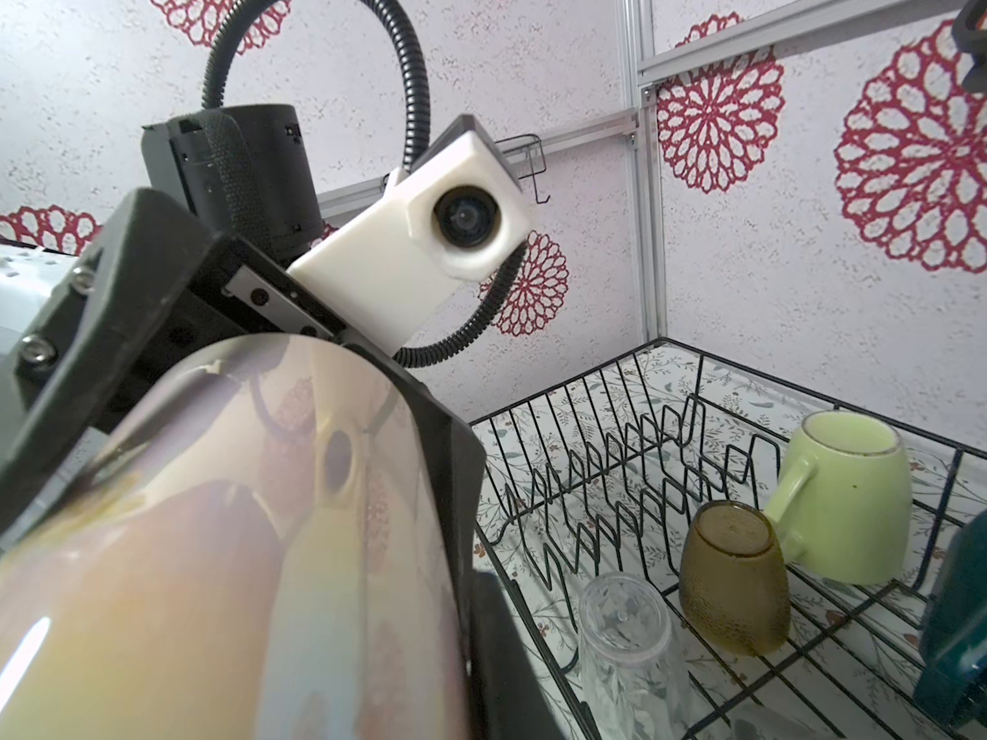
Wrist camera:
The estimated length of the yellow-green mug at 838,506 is 0.122 meters.
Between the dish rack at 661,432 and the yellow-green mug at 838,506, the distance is 0.246 meters.
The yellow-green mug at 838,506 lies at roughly 0.318 meters from the camera.
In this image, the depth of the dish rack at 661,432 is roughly 0.564 meters.
